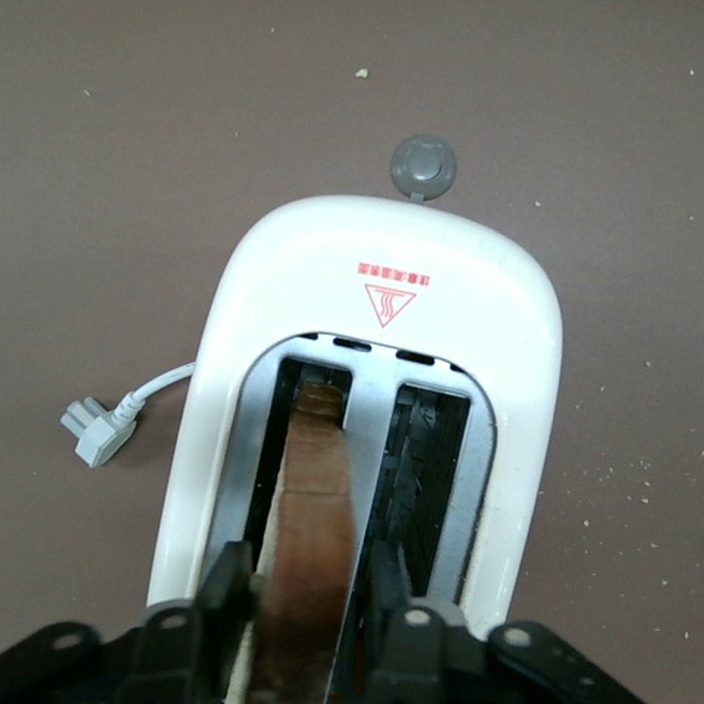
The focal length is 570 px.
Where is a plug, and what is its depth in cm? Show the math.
Location: (101, 431)
Edge pixels: (82, 401), (123, 442)
Size in pixels = √((123 − 82)² + (442 − 401)²) = 58 px
Real size ≈ 3.7 cm
Depth = focal length × real size / size in pixels = 570 × 3.7 / 58 = 36.4 cm
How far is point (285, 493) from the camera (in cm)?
14.1
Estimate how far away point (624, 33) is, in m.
0.34
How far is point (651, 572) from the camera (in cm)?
35.3
